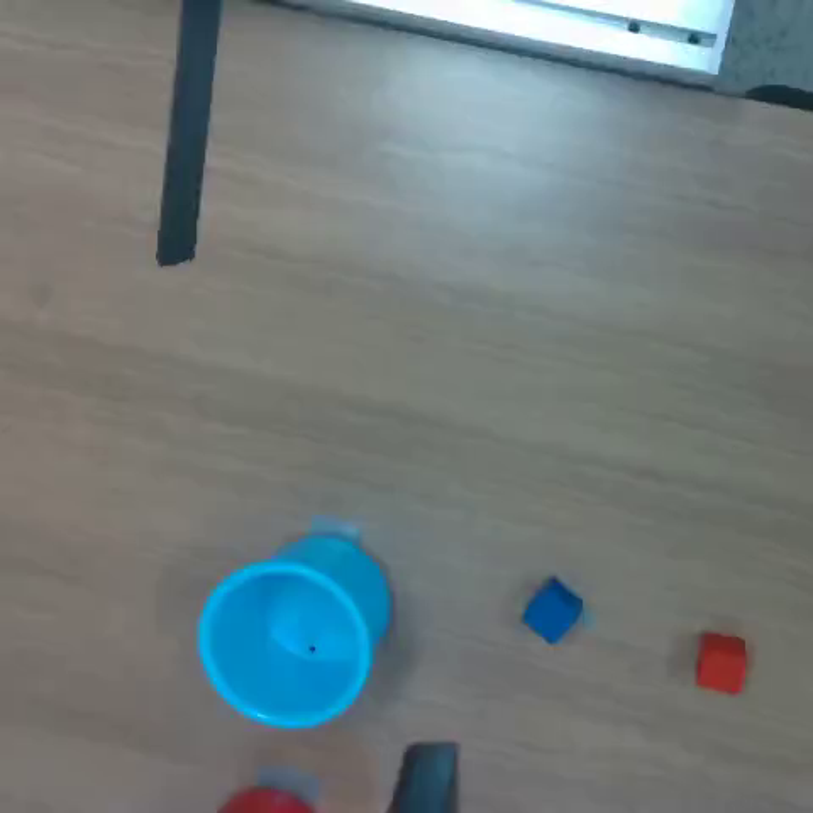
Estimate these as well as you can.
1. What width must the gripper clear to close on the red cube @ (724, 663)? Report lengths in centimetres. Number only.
2.9
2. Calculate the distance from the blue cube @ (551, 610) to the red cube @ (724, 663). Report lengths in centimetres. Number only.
10.4
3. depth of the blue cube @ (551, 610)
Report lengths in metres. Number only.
0.610
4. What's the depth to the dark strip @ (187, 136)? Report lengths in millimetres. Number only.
605
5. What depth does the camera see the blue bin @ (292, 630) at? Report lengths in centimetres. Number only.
65.3
